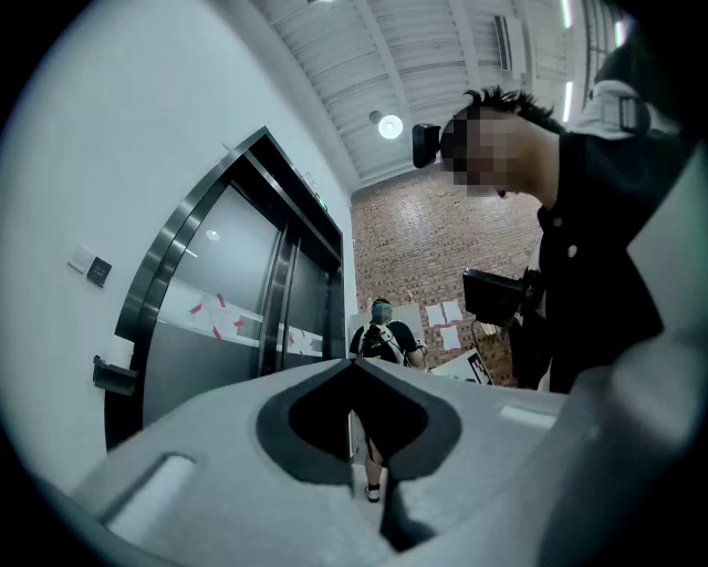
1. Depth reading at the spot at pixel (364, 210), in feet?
13.0
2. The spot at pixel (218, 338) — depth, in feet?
2.8
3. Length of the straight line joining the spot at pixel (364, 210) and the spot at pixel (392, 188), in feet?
3.5
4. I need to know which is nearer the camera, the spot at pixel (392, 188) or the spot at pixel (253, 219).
spot at pixel (253, 219)
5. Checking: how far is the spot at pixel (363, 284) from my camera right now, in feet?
9.4
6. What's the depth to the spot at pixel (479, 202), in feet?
9.2
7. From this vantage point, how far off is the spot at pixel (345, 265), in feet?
8.9
